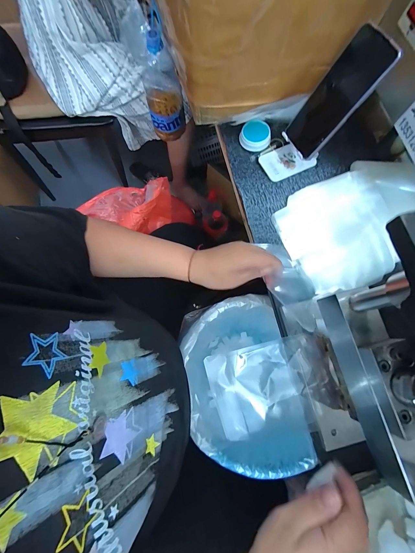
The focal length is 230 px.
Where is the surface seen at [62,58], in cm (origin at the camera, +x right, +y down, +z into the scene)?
(-45.0, -67.7, 71.6)

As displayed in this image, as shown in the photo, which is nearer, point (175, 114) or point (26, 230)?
point (26, 230)

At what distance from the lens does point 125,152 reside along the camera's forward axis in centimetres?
116.6

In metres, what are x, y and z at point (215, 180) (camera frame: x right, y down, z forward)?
(0.036, -0.420, 1.007)

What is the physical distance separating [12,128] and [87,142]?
0.309 m

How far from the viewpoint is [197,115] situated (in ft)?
1.563

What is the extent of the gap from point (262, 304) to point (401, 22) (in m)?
0.507

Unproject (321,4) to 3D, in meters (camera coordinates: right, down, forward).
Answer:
(0.161, -0.386, 0.328)

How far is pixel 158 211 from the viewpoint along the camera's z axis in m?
0.732

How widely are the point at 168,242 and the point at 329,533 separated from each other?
1.247 ft

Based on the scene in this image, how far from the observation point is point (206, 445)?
1.600 ft

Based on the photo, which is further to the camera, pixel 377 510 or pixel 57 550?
pixel 377 510

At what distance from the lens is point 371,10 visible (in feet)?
1.107

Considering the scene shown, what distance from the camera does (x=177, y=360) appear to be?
468 mm

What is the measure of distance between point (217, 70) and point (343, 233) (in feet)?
1.218

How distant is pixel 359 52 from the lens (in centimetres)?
32.4

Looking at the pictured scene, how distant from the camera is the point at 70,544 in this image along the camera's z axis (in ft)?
0.690

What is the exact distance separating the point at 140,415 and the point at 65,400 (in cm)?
12.0

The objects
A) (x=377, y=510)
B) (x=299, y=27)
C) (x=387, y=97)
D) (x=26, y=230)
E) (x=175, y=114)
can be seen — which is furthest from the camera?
(x=175, y=114)

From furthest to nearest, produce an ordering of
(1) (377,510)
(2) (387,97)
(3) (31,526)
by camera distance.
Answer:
(2) (387,97) → (1) (377,510) → (3) (31,526)

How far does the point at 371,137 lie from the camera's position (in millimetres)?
510

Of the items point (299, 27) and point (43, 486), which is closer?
point (43, 486)

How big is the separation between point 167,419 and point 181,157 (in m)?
0.989
